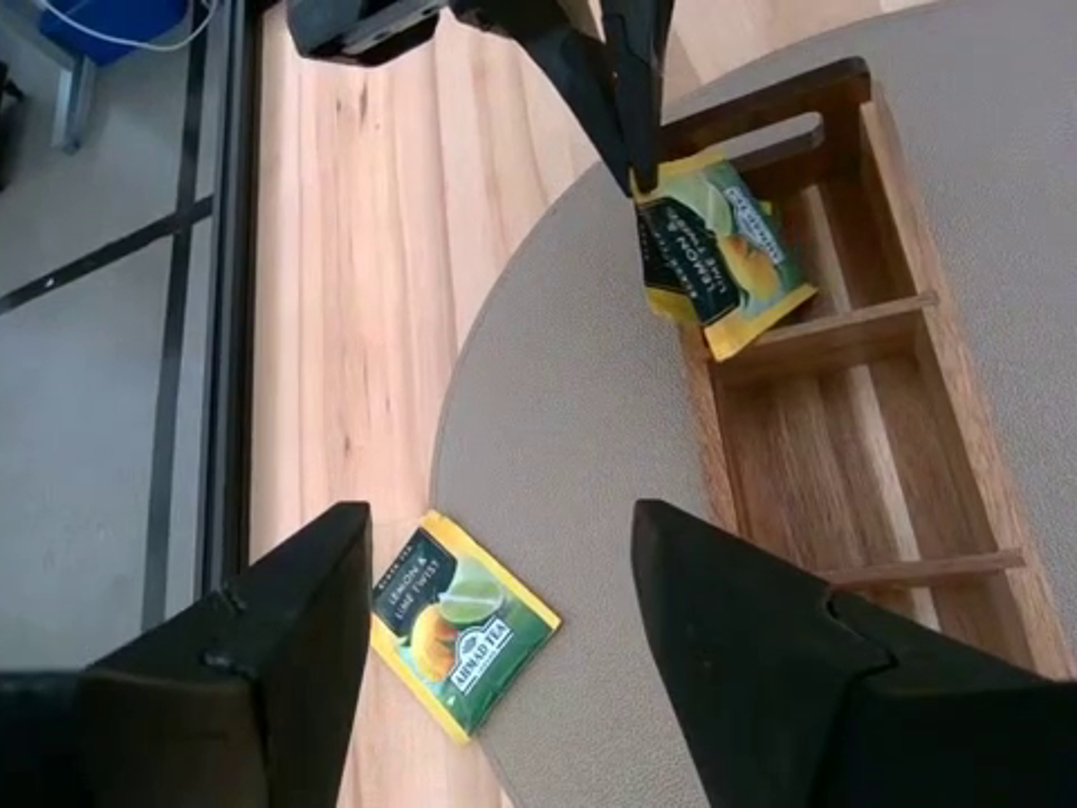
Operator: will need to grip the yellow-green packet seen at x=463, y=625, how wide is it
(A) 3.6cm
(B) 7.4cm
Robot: (B) 7.4cm
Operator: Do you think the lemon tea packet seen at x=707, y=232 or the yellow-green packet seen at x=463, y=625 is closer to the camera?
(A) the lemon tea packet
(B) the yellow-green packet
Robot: (A) the lemon tea packet
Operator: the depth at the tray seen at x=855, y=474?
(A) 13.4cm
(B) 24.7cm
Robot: (B) 24.7cm
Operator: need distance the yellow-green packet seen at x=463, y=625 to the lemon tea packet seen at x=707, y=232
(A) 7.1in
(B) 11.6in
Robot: (A) 7.1in
